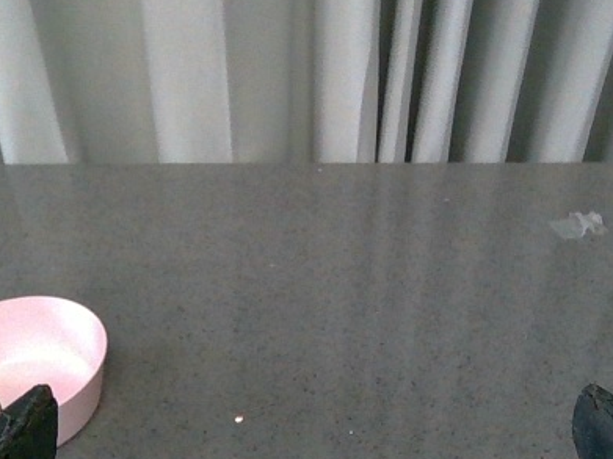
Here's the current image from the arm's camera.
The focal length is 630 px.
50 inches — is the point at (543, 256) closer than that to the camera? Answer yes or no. yes
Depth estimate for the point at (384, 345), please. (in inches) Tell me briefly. The depth is 17.8 inches.
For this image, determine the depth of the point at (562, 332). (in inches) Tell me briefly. That's 18.6 inches.
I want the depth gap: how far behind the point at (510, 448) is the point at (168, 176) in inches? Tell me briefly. The gap is 12.6 inches.
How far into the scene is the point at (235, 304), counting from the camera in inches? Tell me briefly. Close to 19.2 inches.
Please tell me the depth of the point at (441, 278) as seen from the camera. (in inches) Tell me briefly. That's 20.9 inches.
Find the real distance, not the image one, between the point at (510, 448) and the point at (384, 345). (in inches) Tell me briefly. Approximately 4.4 inches.
